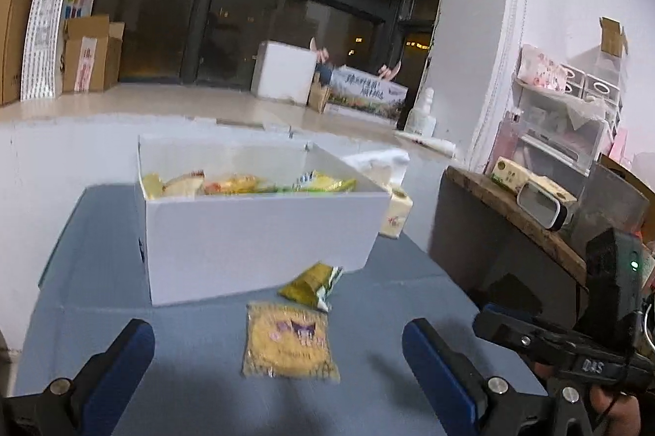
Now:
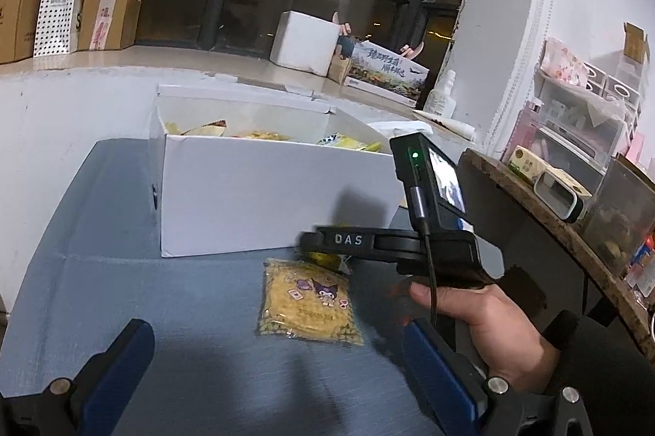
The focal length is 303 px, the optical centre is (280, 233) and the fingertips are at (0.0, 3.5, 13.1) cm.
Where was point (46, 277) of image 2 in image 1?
[50, 327]
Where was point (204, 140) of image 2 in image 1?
[182, 203]
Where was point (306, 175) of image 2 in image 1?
[280, 224]
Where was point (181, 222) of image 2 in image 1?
[168, 272]
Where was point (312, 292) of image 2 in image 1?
[291, 332]
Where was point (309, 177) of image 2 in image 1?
[284, 226]
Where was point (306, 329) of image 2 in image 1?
[286, 367]
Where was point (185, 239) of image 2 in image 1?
[173, 285]
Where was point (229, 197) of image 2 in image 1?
[209, 250]
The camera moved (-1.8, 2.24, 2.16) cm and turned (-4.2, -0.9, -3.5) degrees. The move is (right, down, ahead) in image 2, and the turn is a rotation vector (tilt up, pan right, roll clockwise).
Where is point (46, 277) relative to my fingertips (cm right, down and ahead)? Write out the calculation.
In image 1: (50, 327)
Lens distortion: too large to triangulate
Estimated depth ≈ 20.7 cm
Right of the camera ≈ -20.7 cm
Down from the camera ≈ 3.9 cm
From the fingertips = (right, down, depth) - fingertips = (-20.7, 3.9, 20.7) - (0.0, 3.5, 13.1) = (-20.7, 0.4, 7.6) cm
Between the fingers? no
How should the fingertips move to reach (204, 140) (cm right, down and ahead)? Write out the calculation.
In image 1: (182, 203)
Lens distortion: too large to triangulate
Estimated depth ≈ 21.4 cm
Right of the camera ≈ -5.7 cm
Down from the camera ≈ -7.0 cm
From the fingertips = (right, down, depth) - fingertips = (-5.7, -7.0, 21.4) - (0.0, 3.5, 13.1) = (-5.7, -10.5, 8.3) cm
Between the fingers? no
